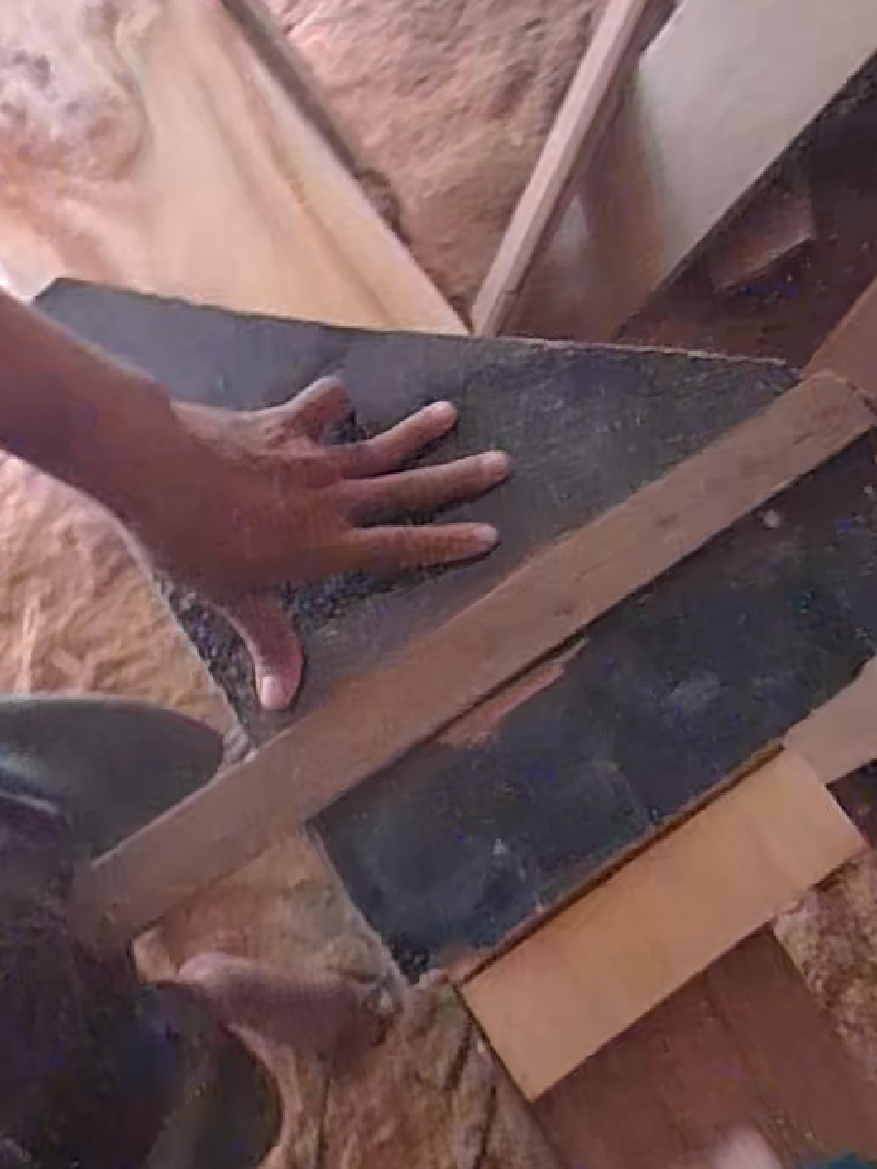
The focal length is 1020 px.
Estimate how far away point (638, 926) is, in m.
0.454
